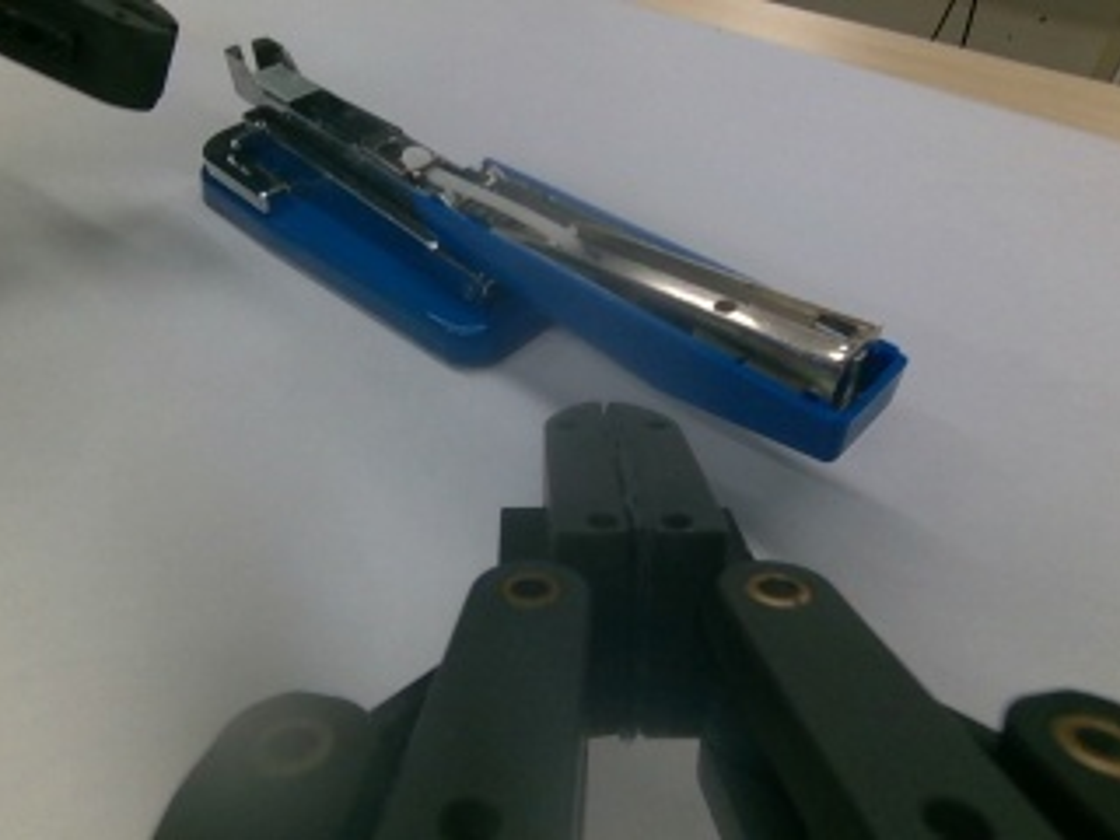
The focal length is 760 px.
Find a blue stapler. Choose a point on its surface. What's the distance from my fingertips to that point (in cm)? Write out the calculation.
Where the fingertips would meet: at (598, 463), depth ≈ 11.2 cm
Blue stapler: at (481, 257), depth ≈ 17.7 cm
Ahead = object depth − fingertip depth = 17.7 − 11.2 = 6.5 cm
Right of the fingertips ≈ -2.2 cm
Down from the fingertips ≈ -4.4 cm
Distance = √(ahead² + right² + down²) = √(6.5² + (-2.2)² + (-4.4)²) = 8.2 cm
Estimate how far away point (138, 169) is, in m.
0.259
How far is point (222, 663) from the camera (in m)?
0.136
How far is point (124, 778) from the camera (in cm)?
12.3
